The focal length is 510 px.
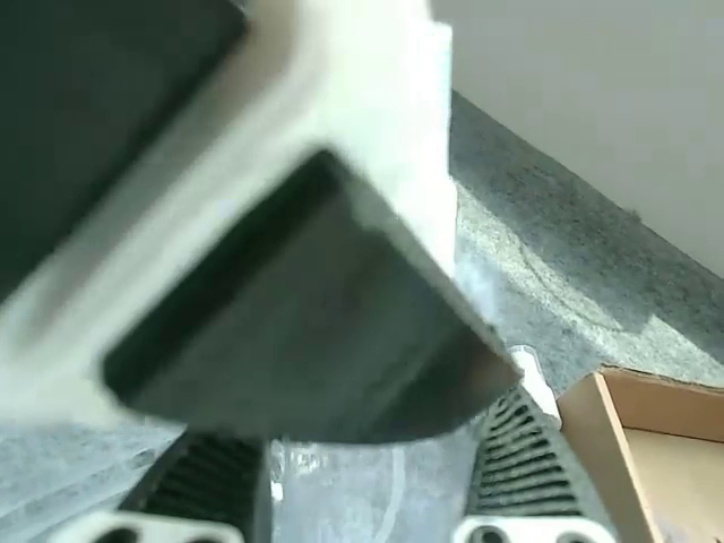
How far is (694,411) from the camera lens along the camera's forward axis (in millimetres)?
250

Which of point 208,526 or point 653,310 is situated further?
point 653,310

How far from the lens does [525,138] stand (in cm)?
43.5

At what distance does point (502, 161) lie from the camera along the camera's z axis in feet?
1.301

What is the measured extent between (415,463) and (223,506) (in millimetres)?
139

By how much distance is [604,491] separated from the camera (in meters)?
0.199

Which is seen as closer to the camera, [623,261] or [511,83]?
[623,261]

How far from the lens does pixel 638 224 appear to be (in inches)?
15.98

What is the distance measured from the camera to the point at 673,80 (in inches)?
14.27

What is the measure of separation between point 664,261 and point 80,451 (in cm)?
38.5

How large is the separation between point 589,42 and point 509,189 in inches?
4.99

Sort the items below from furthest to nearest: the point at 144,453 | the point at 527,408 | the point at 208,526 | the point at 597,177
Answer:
1. the point at 597,177
2. the point at 144,453
3. the point at 527,408
4. the point at 208,526

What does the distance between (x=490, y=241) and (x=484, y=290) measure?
4.5cm

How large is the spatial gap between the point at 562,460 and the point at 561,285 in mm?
250

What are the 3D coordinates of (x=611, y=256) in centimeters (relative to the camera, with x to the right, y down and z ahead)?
(16.7, -1.1, 36.3)

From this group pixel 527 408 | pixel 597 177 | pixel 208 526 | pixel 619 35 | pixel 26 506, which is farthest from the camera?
pixel 597 177

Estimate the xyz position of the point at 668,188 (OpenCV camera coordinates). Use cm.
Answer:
(22.5, -6.4, 39.3)

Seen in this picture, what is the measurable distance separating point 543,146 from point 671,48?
0.111m

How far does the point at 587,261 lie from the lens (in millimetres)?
347

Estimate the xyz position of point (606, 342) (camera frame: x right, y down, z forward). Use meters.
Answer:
(0.136, 0.041, 0.300)

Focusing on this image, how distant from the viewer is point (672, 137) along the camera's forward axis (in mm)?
377

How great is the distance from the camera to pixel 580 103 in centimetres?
40.2

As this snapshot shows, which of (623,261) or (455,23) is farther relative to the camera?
(455,23)
